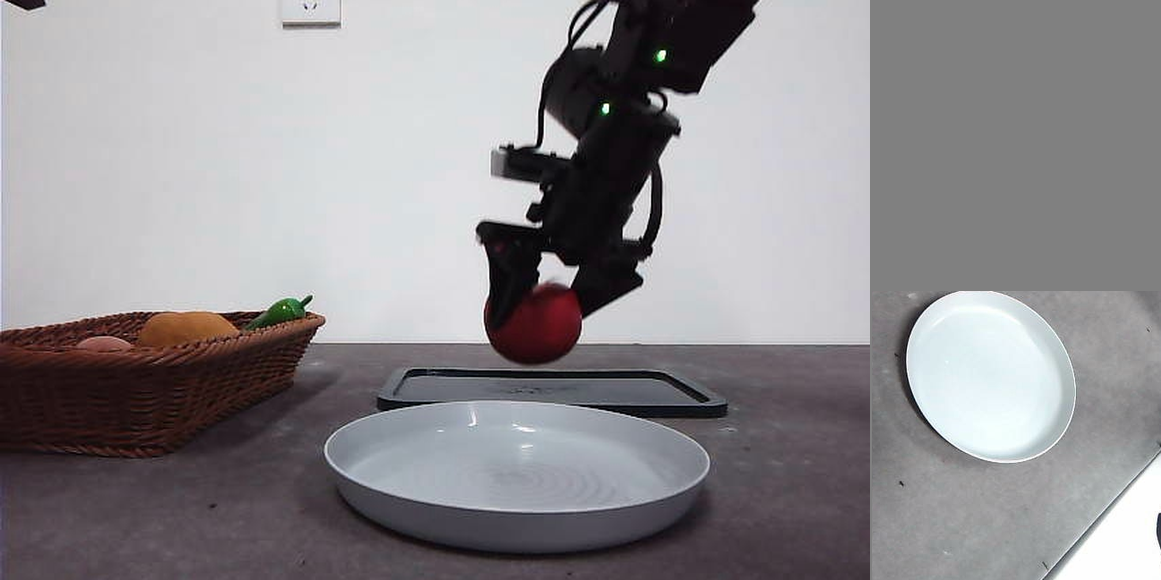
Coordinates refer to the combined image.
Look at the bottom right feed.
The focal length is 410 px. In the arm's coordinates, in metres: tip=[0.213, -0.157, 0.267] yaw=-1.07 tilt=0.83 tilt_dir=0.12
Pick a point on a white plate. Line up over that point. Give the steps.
White plate: at (990, 375)
Where the gripper would land: (896, 570)
Error right in the image: about 0.075 m
Error up in the image: about 0.191 m
Image right, in the arm's axes = (cos(yaw), sin(yaw)) = (cos(-1.07), sin(-1.07)) = (0.480, -0.877)
Image up, in the arm's axes = (-sin(yaw), cos(yaw)) = (0.877, 0.480)
Move = error right * image right + error up * image up = 0.075 * (0.480, -0.877) + 0.191 * (0.877, 0.480) = (0.204, 0.026) m
New position = tip + move = (0.213, -0.157) + (0.204, 0.026) = (0.417, -0.131) m
Length of the move = sqrt(0.204^2 + 0.026^2) = 0.206 m
Lined up before the move (within 0.02 m)? 0.206 >= 0.02, so no
